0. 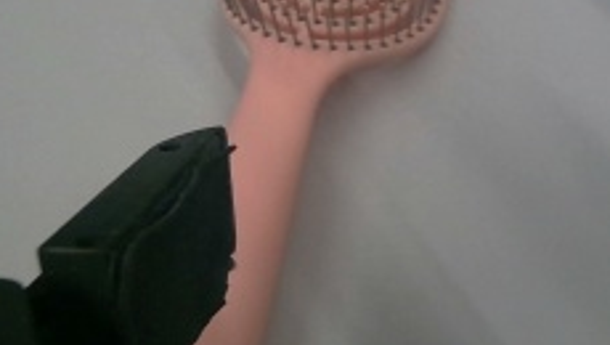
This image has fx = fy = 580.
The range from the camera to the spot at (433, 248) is 15 centimeters.
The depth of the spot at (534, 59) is 17 centimeters.
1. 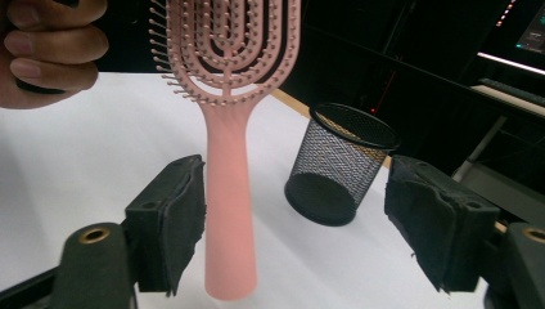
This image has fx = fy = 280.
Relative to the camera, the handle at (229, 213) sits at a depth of 14 centimeters.
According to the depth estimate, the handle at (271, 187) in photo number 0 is 14 centimeters from the camera.
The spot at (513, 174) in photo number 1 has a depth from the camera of 142 centimeters.
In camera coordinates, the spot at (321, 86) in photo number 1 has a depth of 200 centimeters.
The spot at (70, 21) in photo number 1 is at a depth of 15 centimeters.
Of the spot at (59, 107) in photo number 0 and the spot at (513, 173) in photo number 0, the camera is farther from the spot at (59, 107) in photo number 0.
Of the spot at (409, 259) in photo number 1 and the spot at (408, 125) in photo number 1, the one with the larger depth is the spot at (408, 125) in photo number 1.
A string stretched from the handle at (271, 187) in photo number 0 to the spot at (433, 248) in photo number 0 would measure 5 centimeters.
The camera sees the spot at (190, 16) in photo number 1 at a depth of 13 centimeters.
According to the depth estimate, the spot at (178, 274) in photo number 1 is 7 centimeters from the camera.
